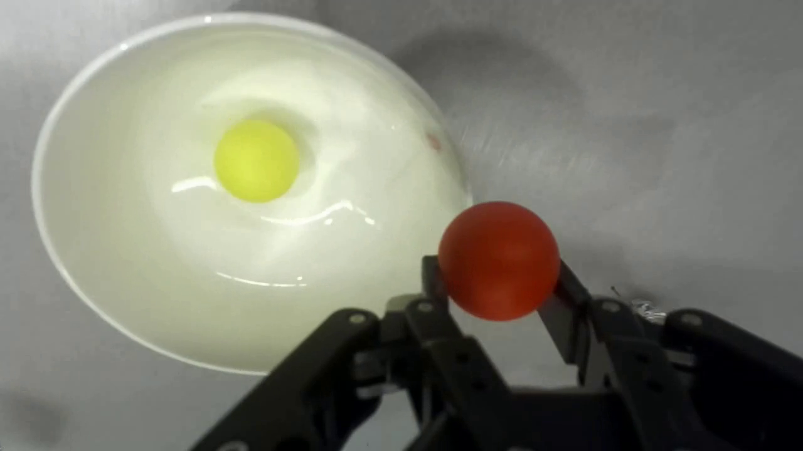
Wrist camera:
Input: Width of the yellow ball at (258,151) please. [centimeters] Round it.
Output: ~4 centimeters
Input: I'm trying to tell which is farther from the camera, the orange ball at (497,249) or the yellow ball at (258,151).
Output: the yellow ball
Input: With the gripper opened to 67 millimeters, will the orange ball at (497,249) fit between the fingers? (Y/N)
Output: Y
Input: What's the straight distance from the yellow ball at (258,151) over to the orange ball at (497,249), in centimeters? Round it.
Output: ~12 centimeters
